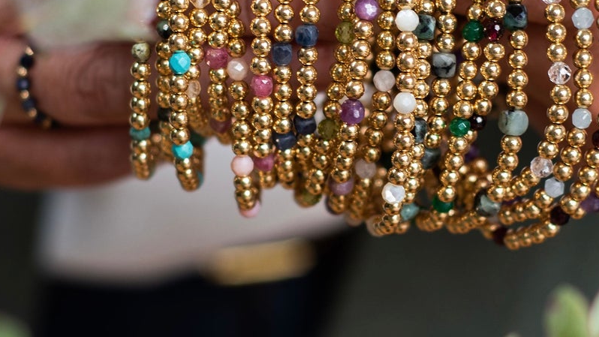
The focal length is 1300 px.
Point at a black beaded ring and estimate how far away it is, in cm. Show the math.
Location: (28, 90)
Endpoints: (23, 47), (40, 127)
Span in pixels = √((40 - 23)² + (127 - 47)²) = 82 px
Actual span ≈ 1.8 cm
Depth = focal length × actual span / span in pixels = 1300 × 1.8 / 82 = 28.5 cm
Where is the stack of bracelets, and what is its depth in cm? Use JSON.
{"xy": [381, 40], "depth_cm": 25.5}
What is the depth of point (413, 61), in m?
0.254
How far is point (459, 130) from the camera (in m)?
0.258
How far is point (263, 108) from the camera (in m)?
0.258
